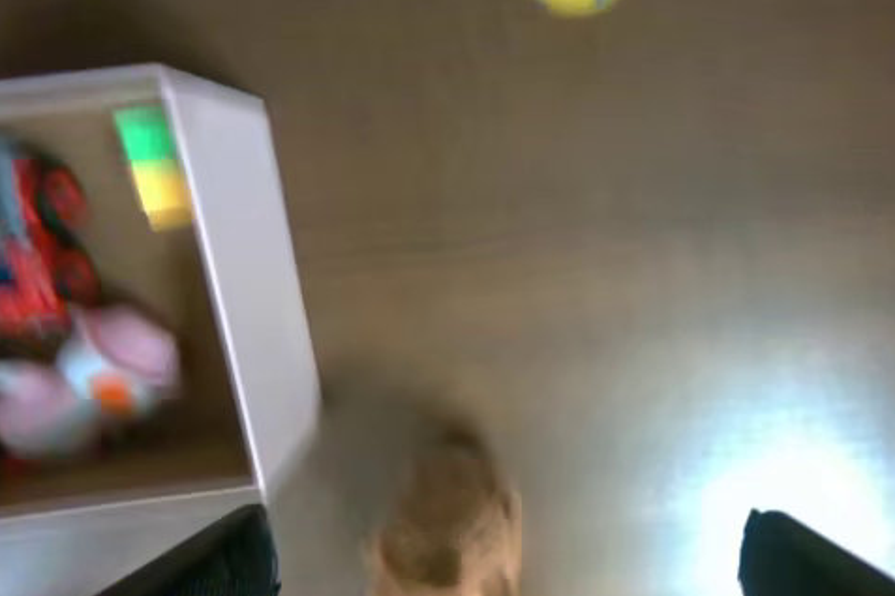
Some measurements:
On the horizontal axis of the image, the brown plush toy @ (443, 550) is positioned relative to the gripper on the left.
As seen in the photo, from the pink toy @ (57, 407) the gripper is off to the right.
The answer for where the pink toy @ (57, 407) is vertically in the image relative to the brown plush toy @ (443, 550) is up.
